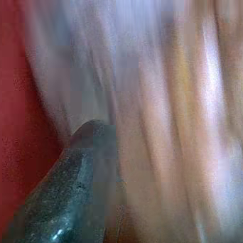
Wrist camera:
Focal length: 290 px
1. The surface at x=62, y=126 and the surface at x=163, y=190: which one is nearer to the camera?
It looks like the surface at x=163, y=190 is nearer.
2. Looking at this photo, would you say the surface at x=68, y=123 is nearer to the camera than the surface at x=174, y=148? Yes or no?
No.
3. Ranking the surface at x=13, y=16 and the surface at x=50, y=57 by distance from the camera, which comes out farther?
Farther: the surface at x=50, y=57
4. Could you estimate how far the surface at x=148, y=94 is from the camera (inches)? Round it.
That's 16 inches.
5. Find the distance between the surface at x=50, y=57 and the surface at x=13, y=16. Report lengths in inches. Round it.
Just about 3 inches.
